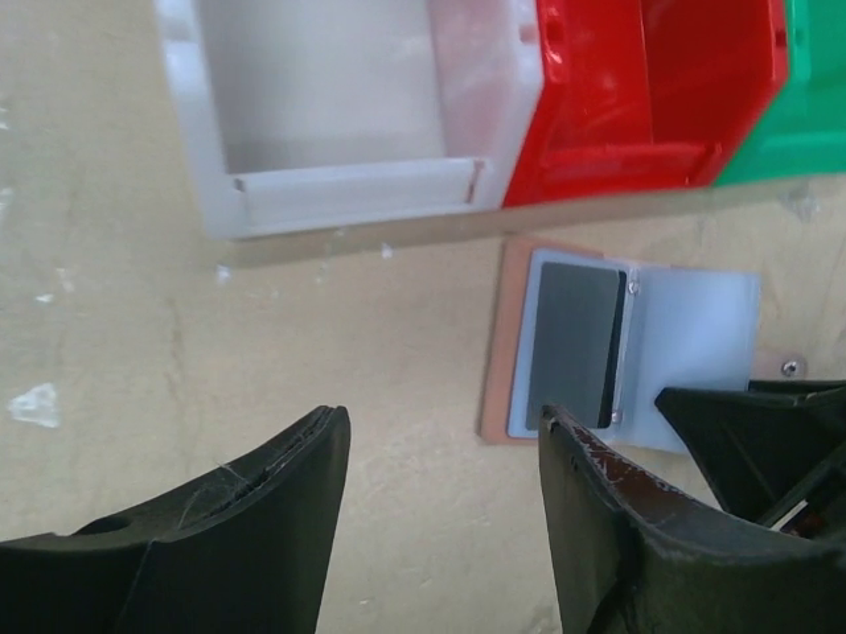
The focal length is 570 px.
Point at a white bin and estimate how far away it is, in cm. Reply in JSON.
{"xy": [356, 102], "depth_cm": 25.2}
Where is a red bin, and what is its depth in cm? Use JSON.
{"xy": [666, 69], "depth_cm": 29.2}
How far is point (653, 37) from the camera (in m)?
0.298
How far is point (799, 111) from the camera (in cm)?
34.6
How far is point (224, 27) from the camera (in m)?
0.230
